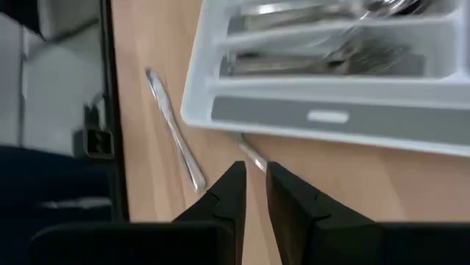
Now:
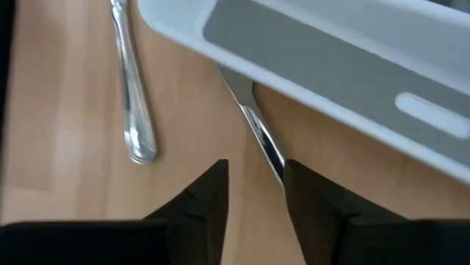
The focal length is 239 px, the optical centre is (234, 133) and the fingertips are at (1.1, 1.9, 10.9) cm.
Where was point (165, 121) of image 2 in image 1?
[206, 168]
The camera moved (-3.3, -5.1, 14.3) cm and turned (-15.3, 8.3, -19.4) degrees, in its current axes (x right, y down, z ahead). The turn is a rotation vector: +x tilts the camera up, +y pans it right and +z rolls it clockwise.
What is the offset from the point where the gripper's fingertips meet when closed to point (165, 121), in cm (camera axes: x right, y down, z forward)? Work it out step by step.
Same point in image 1: (206, 168)
Lens distortion: small
With the camera's turn undone = (206, 168) rotated by (15.3, -8.3, 19.4) degrees = (171, 87)
Shift in y = 87 - 121 = -34 px
Pixels from centre = 87 - 133 = -46 px
Depth = (focal length * move down - pixels from centre * move ahead) / shift = (239 * (-5.1) - (-46) * 14.3) / (-34) = (-1218.9 - (-657.8)) / (-34) = -561.1 / (-34) = 16.5 cm
Right of the camera = (x - centre x) * depth / focal length = (165 - 234) * 16.5 / 239 = -4.8 cm
Down from the camera = (y - centre y) * depth / focal length = (121 - 133) * 16.5 / 239 = -0.8 cm
Offset = (right, down, depth) - fingertips = (-4.8, -0.8, 16.5) - (1.1, 1.9, 10.9) = (-5.9, -2.7, 5.6) cm
Between the fingers? no
